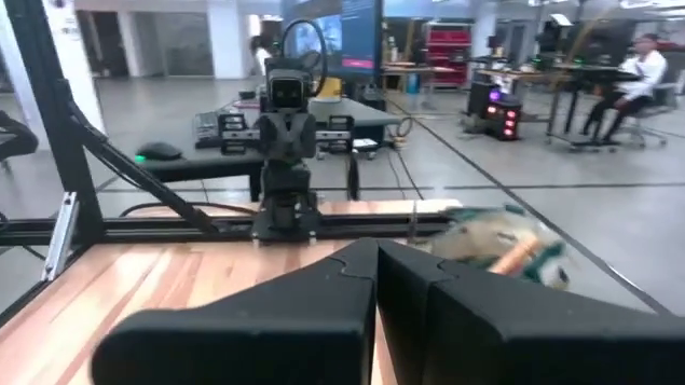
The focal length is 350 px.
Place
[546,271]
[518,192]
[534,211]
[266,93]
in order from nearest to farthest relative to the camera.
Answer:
[546,271] → [266,93] → [534,211] → [518,192]

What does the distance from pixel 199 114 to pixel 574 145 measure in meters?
4.56

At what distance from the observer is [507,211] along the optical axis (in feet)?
1.58

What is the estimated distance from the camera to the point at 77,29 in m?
3.43

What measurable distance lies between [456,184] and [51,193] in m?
3.37

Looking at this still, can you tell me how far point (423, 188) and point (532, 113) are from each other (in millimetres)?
2736

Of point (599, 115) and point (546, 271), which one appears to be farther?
point (599, 115)

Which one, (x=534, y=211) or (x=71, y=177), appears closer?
(x=71, y=177)

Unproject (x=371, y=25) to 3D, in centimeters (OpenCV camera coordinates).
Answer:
(6.6, -37.8, 79.0)

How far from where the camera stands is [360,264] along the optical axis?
0.246ft

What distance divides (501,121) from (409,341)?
501.6 cm

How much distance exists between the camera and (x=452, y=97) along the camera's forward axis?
17.674ft

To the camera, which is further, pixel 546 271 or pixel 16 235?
pixel 16 235

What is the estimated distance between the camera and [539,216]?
273.3cm

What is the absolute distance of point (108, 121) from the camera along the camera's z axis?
12.420 feet

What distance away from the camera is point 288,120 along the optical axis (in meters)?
0.46

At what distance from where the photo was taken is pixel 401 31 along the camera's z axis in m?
4.88

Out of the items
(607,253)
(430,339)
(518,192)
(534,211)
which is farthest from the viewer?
(518,192)

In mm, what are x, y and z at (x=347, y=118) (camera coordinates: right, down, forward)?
(7, -104, 491)

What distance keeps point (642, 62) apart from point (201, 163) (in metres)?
4.87

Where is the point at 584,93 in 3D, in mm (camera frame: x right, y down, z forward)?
(3020, -1241, 4345)

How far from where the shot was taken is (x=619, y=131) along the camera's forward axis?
4274 millimetres

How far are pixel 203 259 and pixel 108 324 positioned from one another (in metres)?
0.17
